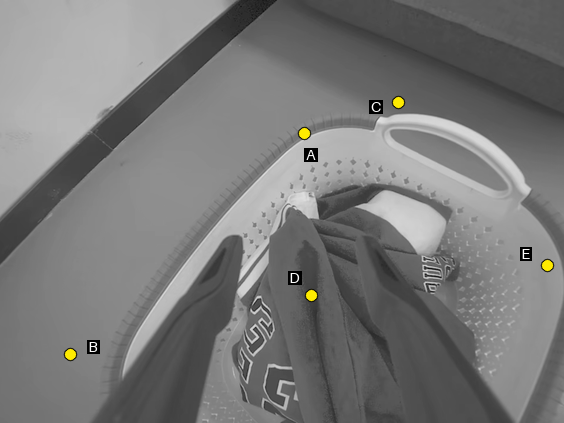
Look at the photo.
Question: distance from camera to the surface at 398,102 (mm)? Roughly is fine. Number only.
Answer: 418

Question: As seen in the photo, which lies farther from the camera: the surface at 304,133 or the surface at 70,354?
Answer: surface at 70,354

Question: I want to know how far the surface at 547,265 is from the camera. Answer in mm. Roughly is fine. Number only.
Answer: 169

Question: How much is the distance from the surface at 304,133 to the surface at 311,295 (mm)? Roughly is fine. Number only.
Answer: 128

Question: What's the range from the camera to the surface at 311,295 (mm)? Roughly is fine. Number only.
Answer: 219

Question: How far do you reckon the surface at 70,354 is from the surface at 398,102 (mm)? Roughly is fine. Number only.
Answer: 557

